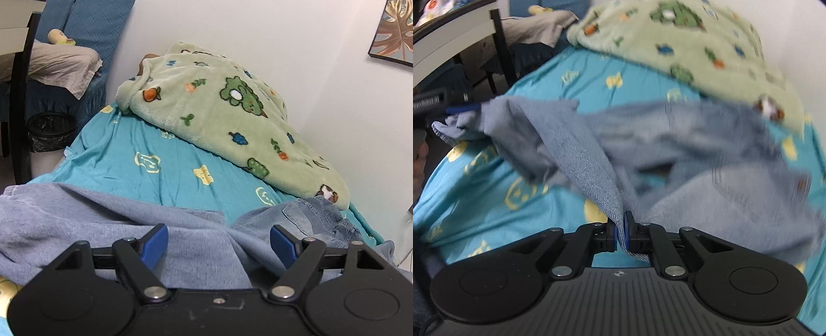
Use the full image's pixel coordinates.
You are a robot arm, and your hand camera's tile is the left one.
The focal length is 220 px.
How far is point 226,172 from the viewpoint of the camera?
54.5 centimetres

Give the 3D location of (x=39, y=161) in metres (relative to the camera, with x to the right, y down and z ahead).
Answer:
(-0.602, -0.031, 0.611)

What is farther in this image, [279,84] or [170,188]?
[279,84]

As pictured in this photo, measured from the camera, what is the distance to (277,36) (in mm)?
1029

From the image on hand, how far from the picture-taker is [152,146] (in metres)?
0.515

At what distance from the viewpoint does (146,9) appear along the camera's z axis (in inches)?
35.06

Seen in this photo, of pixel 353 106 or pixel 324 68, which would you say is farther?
pixel 324 68

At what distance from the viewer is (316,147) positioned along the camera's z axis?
1151 mm

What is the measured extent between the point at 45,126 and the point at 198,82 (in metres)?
0.635

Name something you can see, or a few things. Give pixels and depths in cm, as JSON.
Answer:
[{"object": "teal sheet", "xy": [144, 141], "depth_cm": 52.5}, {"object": "green blanket", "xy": [229, 118], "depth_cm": 64.0}]

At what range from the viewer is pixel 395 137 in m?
0.653

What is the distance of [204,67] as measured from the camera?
72.2 centimetres

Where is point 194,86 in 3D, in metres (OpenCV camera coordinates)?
(-0.041, -0.254, 0.648)

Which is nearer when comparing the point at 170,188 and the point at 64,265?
the point at 64,265

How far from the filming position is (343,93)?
3.316ft

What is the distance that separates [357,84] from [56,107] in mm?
1452

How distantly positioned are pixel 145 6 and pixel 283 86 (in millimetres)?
916

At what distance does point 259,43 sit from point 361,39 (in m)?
0.649
